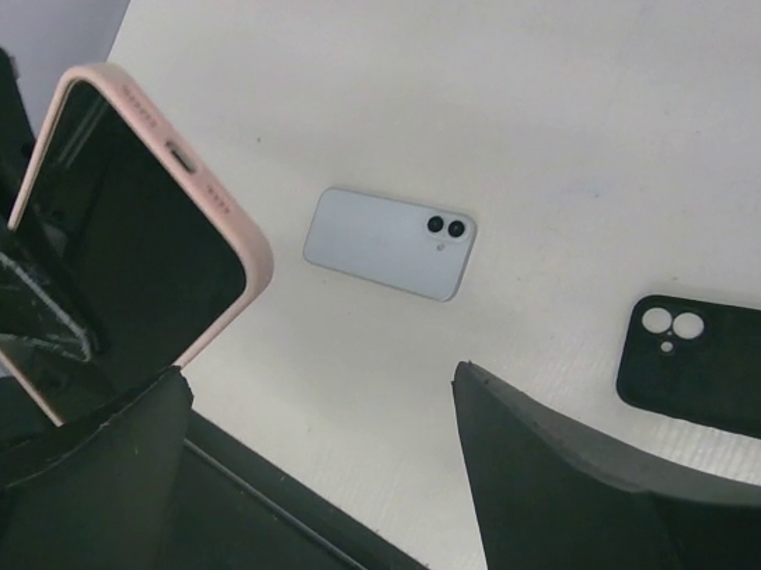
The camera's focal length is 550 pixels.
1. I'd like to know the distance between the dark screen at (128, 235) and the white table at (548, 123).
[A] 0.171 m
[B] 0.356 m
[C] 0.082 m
[B]
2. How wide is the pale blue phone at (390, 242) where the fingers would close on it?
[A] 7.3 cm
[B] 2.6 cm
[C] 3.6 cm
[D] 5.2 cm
[A]
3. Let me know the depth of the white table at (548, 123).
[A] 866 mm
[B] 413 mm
[B]
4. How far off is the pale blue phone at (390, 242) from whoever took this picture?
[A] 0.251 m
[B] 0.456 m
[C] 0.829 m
[B]
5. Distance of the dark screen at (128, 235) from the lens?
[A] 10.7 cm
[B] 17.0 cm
[B]
